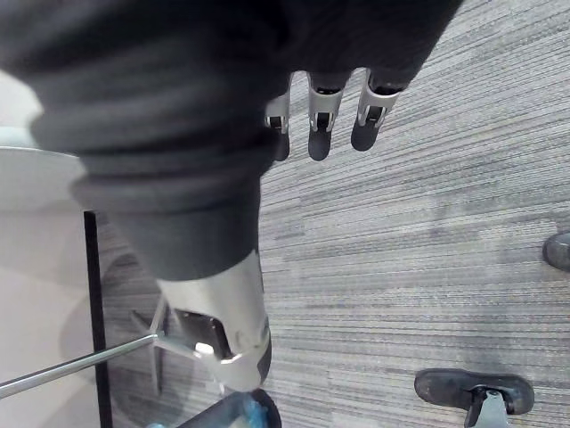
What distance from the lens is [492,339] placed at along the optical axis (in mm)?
458

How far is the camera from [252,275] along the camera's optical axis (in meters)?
0.079

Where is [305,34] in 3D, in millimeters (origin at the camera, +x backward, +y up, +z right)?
(-50, 36, 5)

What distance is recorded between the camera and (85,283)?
1284mm

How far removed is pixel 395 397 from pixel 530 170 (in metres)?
0.481

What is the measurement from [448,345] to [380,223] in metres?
0.255

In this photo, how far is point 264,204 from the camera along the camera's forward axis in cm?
72.4

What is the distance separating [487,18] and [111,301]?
4.767 ft

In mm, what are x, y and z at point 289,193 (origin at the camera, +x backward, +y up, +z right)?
(-684, 76, 28)

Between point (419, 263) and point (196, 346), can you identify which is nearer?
point (196, 346)

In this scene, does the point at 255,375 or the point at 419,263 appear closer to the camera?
the point at 255,375

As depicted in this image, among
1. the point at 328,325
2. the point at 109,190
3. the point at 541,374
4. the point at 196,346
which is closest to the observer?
the point at 109,190

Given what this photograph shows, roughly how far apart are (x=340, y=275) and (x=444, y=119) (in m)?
0.375

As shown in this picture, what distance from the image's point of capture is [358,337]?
575mm

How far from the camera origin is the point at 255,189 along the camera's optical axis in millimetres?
68

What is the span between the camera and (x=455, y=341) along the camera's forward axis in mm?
486

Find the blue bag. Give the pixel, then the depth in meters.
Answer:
(256, 413), 0.690 meters

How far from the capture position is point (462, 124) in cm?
50.1
